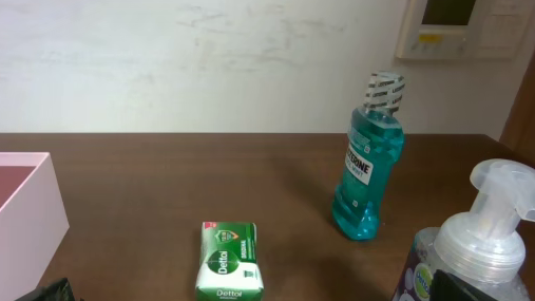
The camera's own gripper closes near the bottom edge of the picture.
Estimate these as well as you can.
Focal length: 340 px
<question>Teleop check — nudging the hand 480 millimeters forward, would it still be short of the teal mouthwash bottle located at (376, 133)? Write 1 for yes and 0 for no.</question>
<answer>0</answer>
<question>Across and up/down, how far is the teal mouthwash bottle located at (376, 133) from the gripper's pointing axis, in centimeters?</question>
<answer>Move the gripper 13.0 centimeters right and 3.2 centimeters down.</answer>
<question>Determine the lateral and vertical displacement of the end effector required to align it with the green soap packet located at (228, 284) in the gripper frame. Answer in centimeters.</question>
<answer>To center the green soap packet located at (228, 284) on the tool axis, the gripper moves 0.9 centimeters left and 13.3 centimeters down.</answer>
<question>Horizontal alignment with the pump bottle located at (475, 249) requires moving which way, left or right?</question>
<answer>For the pump bottle located at (475, 249), it's right.</answer>
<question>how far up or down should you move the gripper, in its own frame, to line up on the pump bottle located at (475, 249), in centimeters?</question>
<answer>In gripper coordinates, the vertical correction needed to align with the pump bottle located at (475, 249) is 4.9 centimeters down.</answer>
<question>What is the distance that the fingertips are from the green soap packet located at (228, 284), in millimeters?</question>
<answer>Something like 200 millimeters.</answer>
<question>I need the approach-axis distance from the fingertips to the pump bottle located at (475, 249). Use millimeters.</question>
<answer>Roughly 86 millimeters.</answer>
